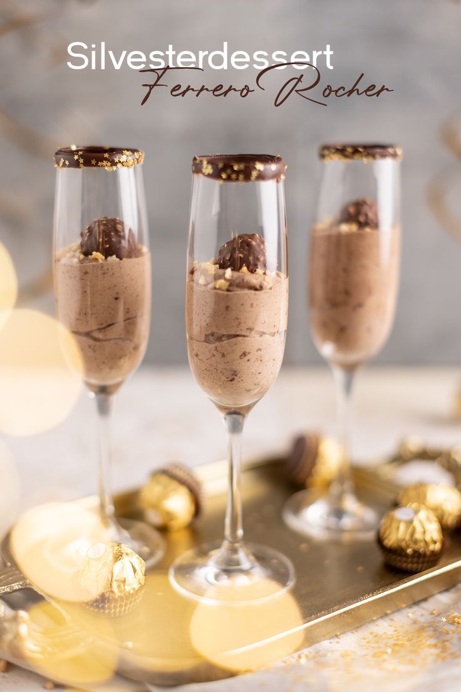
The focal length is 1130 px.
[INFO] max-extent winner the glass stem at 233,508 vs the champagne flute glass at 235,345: champagne flute glass
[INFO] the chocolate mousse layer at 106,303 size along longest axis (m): 0.085
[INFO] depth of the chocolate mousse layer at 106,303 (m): 0.559
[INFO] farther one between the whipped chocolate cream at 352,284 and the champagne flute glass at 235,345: whipped chocolate cream
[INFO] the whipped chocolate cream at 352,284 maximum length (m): 0.094
